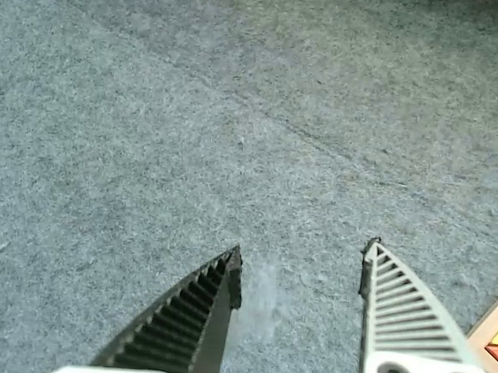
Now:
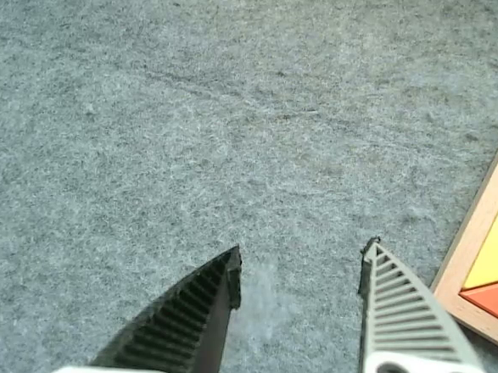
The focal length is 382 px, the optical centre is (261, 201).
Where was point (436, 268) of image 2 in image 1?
[471, 325]
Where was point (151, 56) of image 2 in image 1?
[292, 115]
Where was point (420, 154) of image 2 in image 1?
[477, 238]
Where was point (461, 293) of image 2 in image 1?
[487, 347]
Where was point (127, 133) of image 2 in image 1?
[263, 164]
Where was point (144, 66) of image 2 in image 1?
[285, 121]
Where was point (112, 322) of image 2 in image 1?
hidden
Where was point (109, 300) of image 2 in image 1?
hidden
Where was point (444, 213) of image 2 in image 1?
[487, 286]
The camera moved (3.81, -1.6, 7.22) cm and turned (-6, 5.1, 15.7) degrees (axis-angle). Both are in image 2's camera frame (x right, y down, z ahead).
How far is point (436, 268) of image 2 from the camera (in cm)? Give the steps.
In image 1: (471, 325)
Lens distortion: small
Corrected for the turn = (471, 325) rotated by (6, -5.1, -15.7) degrees = (444, 226)
Parallax in y = 226 - 268 = -42 px
Pixels from centre = 226 - 201 = 25 px
Depth = (focal length · move down - pixels from centre · move ahead) / parallax = (382 · (-1.6) - 25 · 7.22) / (-42) = (-611.2 - 180.5) / (-42) = -791.7 / (-42) = 18.9 cm
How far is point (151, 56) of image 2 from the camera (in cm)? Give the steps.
In image 1: (292, 115)
Lens distortion: small
Corrected for the turn = (292, 115) rotated by (6, -5.1, -15.7) degrees = (228, 72)
Parallax in x = 228 - 151 = 77 px
Pixels from centre = 228 - 261 = -33 px
Depth = (focal length · move right - pixels from centre · move ahead) / parallax = (382 · 3.81 - (-33) · 7.22) / 77 = (1455.42 - (-238.26)) / 77 = 1693.68 / 77 = 22.0 cm
